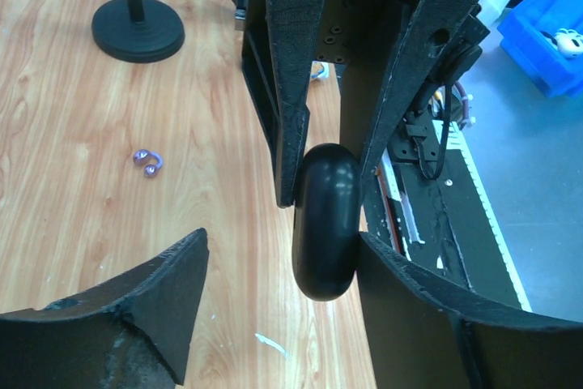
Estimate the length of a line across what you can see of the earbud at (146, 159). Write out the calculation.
Real size: about 2.8 cm
Opposite edges: (137, 150), (157, 170)
Size in pixels = sqrt((157 - 137)^2 + (170 - 150)^2) = 28 px
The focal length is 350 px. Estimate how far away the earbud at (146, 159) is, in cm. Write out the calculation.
Distance = focal length * real size / size in pixels = 350 * 2.8 / 28 = 35.0 cm
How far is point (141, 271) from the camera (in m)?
0.097
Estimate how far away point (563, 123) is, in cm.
52.9
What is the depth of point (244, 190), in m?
0.368
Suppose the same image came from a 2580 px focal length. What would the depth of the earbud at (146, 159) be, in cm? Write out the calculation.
Distance = focal length * real size / size in pixels = 2580 * 2.8 / 28 = 258.0 cm
